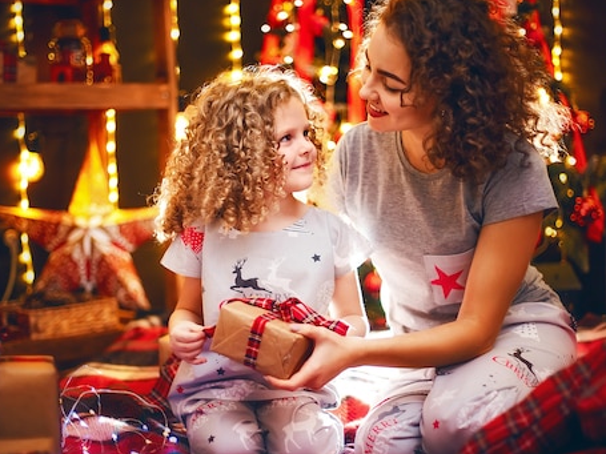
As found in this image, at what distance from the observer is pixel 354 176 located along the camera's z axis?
2256 millimetres

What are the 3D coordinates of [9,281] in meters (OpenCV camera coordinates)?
(-1.07, 0.20, 3.70)

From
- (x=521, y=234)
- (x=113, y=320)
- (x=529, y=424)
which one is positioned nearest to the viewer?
(x=529, y=424)

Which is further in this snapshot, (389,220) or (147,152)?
(147,152)

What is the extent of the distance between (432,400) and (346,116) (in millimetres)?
1806

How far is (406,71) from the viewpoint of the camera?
198cm

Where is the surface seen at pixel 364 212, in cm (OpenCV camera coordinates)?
(13, -3, 224)

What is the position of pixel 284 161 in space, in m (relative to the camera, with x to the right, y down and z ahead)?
(-0.04, -0.13, 2.04)

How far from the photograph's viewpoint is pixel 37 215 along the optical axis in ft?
11.1

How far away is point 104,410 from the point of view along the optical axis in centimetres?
232

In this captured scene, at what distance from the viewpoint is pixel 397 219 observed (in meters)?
2.16

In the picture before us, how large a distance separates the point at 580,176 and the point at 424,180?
1.80 meters

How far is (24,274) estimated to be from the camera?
12.3 feet

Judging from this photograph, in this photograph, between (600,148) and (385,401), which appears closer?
(385,401)

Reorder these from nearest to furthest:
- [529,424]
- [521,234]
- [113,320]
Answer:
[529,424], [521,234], [113,320]

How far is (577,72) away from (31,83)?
7.73ft

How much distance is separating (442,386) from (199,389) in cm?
50

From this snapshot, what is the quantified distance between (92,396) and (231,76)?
2.72ft

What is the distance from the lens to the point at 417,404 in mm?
2067

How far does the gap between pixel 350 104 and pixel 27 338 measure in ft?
4.33

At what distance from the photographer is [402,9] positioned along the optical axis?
2.00 metres

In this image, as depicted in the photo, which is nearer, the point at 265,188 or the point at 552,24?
the point at 265,188

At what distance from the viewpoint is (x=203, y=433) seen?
198 centimetres
